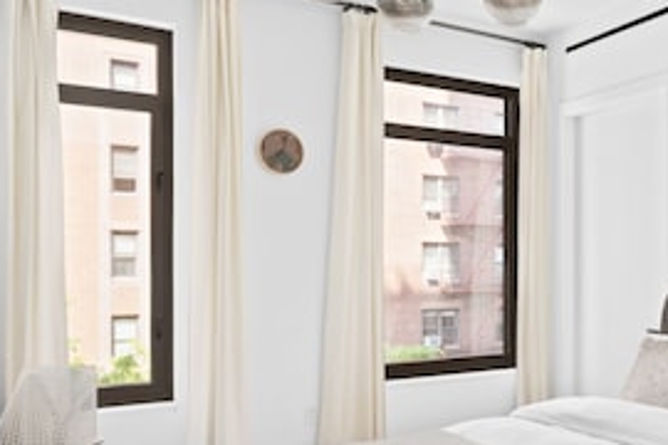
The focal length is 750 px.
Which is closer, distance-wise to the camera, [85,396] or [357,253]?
[85,396]

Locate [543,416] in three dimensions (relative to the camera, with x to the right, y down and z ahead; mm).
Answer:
(888, 829, 3064)

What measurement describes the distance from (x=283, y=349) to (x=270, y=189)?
35.3 inches

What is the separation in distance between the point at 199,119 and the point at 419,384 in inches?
80.2

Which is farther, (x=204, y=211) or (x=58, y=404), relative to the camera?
(x=204, y=211)

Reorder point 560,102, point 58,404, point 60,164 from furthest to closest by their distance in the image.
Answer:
point 560,102 > point 60,164 > point 58,404

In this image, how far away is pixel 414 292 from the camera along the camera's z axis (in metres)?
4.88

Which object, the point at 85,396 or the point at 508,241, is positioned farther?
the point at 508,241

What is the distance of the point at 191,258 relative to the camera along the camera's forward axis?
4155mm

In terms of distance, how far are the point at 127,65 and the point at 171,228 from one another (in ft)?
2.87

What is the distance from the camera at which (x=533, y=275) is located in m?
4.94

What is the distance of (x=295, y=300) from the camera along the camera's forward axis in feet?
14.4

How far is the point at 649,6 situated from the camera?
166 inches

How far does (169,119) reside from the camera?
4262 mm

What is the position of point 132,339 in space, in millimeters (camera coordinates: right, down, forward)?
(-1002, 623, 4214)

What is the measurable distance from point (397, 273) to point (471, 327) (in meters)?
0.67

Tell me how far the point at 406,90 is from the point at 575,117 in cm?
115

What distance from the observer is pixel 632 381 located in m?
3.23

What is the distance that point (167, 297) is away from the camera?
13.8 feet

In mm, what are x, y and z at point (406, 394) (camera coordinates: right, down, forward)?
(469, 1081, 4685)

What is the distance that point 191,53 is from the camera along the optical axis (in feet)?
14.0

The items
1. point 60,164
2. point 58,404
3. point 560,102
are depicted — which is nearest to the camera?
point 58,404

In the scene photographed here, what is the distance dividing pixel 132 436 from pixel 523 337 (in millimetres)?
2441
